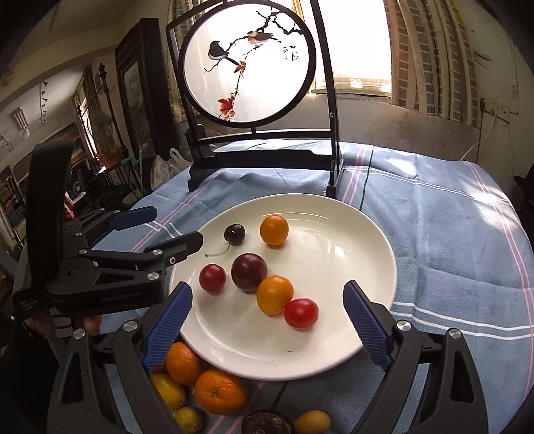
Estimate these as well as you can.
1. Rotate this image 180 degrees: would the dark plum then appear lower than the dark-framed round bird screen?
No.
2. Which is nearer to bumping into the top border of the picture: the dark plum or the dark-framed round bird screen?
The dark-framed round bird screen.
